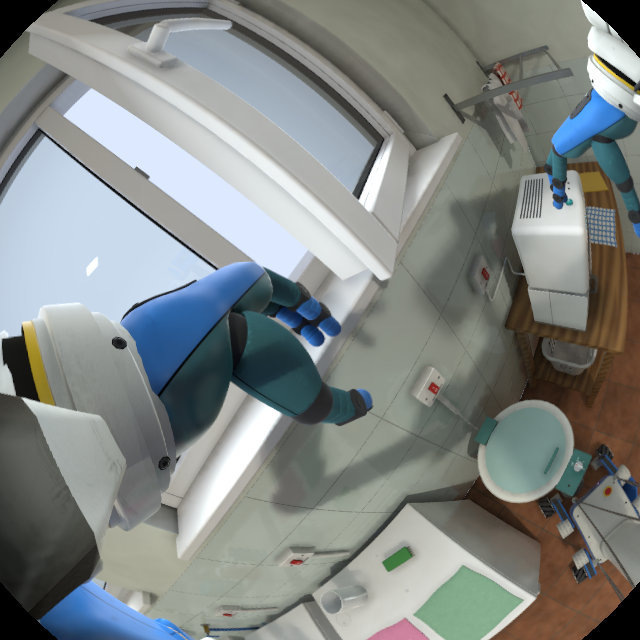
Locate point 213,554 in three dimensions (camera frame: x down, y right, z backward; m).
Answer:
(0.613, -0.278, -0.400)

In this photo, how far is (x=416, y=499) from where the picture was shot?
74.6 centimetres

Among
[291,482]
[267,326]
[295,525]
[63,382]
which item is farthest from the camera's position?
[295,525]

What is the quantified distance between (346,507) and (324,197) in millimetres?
738

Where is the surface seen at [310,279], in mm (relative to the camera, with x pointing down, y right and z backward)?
(-83, -19, -505)

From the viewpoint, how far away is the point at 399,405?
0.569 m

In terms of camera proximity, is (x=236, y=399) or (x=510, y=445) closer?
(x=236, y=399)

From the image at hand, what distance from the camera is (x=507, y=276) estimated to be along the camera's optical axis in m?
0.774

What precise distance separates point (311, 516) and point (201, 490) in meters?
0.299

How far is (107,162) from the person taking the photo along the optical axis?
27.7 centimetres

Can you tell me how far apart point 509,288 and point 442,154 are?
0.641 m

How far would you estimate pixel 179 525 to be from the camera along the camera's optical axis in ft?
1.238

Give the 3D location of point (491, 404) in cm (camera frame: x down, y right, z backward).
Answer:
(37.8, 76.7, -88.6)

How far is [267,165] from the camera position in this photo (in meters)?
0.200

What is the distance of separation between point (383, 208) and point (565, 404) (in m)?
1.597

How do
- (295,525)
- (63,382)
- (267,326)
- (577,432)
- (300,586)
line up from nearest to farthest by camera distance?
1. (63,382)
2. (267,326)
3. (295,525)
4. (300,586)
5. (577,432)

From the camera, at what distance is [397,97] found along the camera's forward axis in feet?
1.478

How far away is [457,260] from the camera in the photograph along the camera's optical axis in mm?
593

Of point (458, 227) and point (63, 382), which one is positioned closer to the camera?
point (63, 382)

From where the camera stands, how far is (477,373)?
748mm

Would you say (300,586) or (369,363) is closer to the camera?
(369,363)

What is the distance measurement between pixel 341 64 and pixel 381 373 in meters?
0.818

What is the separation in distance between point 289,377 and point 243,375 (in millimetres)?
17
